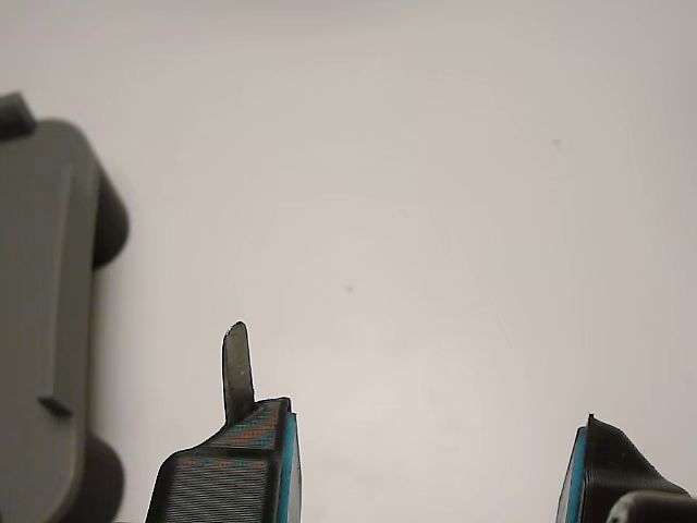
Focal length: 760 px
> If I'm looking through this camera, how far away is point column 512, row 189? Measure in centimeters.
That's 32.2 cm.
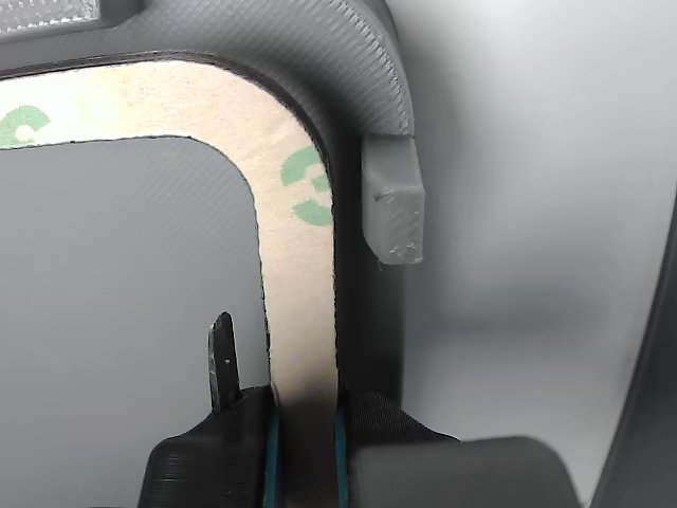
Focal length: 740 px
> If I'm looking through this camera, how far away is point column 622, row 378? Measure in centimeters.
That's 21.1 cm.
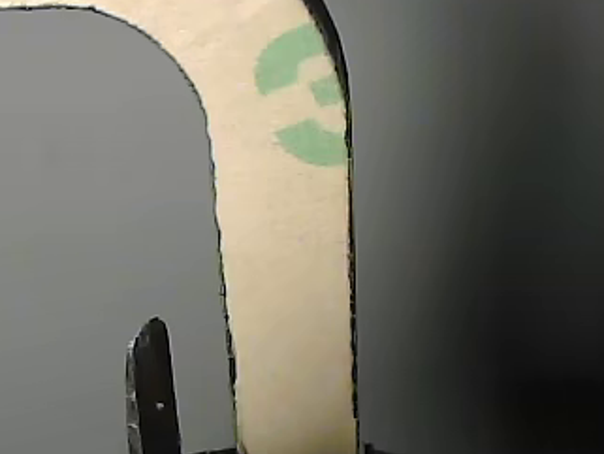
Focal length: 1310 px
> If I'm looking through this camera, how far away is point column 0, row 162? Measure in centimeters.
That's 17.4 cm.
